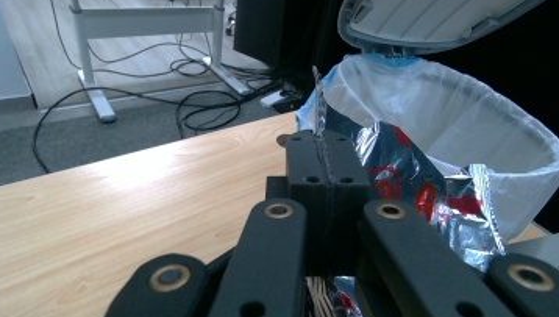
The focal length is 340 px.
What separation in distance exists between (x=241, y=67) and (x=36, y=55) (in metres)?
1.184

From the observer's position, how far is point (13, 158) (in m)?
1.364

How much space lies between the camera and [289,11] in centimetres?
185.0

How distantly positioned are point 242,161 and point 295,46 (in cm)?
161.8

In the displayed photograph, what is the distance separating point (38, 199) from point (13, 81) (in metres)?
1.410

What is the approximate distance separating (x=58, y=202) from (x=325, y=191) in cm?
47.3

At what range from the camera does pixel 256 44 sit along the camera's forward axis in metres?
2.161

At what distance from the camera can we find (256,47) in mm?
2172

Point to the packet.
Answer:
(422, 191)

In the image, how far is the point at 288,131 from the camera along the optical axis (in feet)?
2.203

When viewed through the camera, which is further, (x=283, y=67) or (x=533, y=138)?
(x=283, y=67)

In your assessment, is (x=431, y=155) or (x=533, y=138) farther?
(x=431, y=155)

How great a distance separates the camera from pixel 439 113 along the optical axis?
40.0 cm

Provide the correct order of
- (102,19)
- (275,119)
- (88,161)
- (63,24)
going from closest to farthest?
(275,119)
(88,161)
(102,19)
(63,24)

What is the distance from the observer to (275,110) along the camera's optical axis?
1.974 metres

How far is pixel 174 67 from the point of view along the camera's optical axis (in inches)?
85.80

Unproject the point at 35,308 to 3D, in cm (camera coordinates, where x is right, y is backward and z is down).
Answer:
(-24.3, -34.3, 15.0)

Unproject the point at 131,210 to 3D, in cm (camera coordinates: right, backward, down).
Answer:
(-19.6, -45.9, 6.9)
